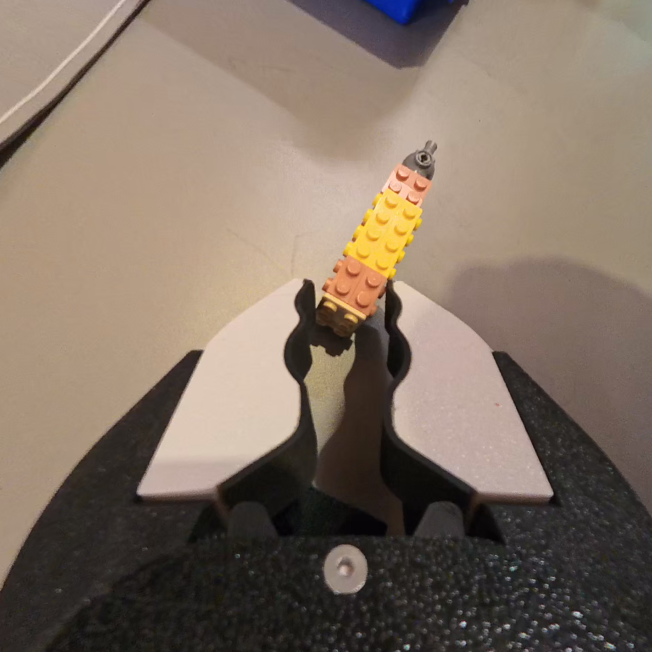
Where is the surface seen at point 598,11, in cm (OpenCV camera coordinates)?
(19.3, -22.2, 24.1)

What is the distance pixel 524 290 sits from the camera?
0.173 meters

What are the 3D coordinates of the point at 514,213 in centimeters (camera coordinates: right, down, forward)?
(9.9, -5.9, 18.4)

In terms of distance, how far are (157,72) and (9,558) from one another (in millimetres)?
188

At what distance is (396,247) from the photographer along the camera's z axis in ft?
0.433

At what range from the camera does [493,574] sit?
0.157ft

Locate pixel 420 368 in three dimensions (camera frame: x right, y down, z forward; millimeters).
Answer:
(23, 10, 86)

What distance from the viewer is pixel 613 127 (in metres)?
0.214

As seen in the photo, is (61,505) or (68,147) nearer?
(61,505)

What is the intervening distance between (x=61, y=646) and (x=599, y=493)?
0.078 metres

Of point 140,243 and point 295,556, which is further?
point 140,243

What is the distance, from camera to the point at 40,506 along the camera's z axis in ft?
0.398

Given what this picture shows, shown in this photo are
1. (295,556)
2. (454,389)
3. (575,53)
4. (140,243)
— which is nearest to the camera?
(295,556)

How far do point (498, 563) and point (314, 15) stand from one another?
24.5 cm

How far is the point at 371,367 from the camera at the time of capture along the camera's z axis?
5.93 inches

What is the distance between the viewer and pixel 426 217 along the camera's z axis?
174mm

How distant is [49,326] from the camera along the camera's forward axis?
0.441ft

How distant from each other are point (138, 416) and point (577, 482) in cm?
8.3

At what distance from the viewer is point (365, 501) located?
13.7 centimetres

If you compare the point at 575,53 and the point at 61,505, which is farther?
the point at 575,53

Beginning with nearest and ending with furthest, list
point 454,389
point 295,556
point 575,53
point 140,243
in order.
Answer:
point 295,556, point 454,389, point 140,243, point 575,53

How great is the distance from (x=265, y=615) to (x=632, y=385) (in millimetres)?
200

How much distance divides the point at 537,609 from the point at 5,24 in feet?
0.813
